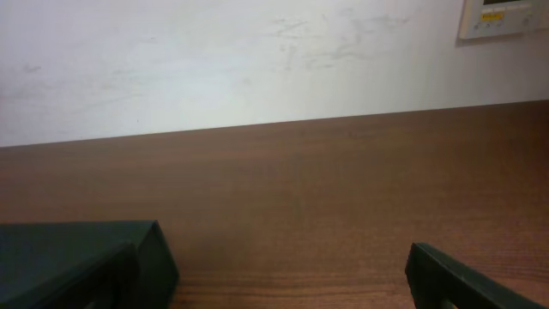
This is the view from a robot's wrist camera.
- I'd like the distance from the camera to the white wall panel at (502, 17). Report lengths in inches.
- Approx. 19.8in
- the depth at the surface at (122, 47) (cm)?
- Approx. 56.7cm
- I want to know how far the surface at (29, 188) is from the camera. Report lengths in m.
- Approx. 0.493m
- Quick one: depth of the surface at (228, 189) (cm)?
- Approx. 42.4cm
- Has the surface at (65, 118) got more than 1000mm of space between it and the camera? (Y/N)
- N
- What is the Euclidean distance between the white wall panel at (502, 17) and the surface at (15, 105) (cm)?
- Approx. 102.8cm
